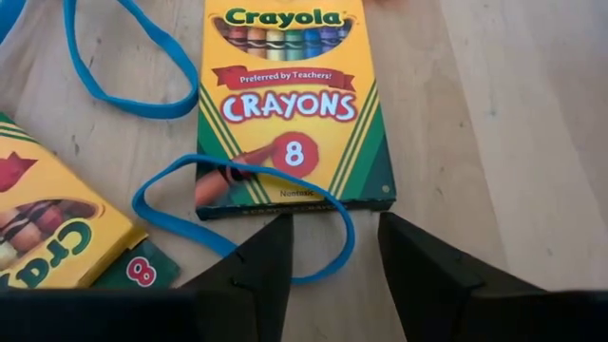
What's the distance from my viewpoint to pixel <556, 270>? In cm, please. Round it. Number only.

11

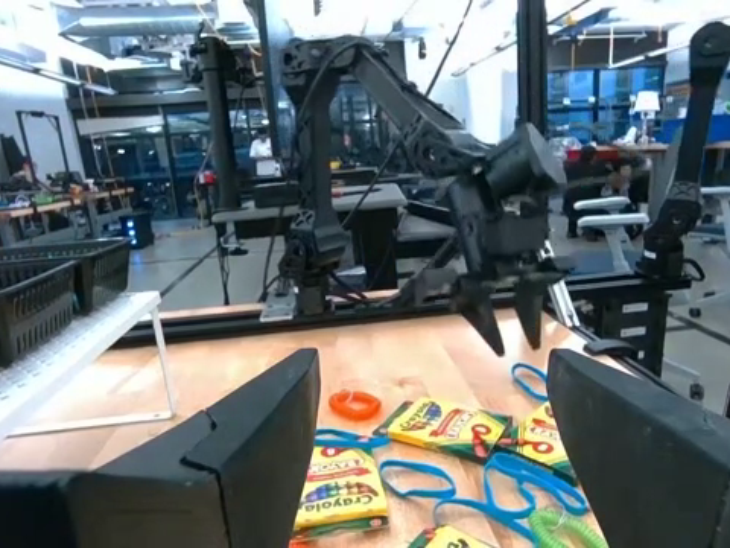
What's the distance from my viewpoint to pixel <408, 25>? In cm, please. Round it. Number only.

434

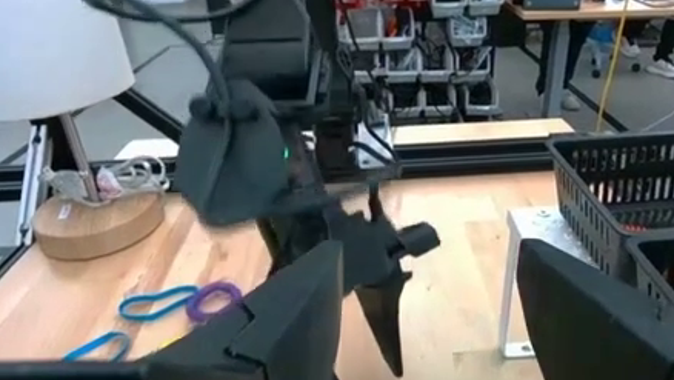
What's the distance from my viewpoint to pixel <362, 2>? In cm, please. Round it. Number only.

216

